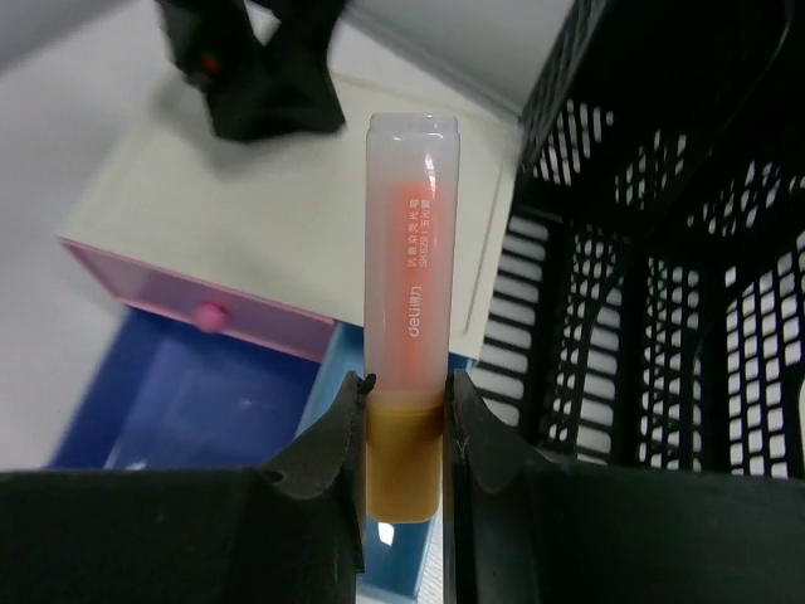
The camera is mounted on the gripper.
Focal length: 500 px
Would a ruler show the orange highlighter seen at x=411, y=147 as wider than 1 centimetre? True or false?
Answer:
True
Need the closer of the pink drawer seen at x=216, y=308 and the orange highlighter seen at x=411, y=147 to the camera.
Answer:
The orange highlighter
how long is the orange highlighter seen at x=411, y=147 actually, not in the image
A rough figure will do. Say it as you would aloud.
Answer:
Ten centimetres
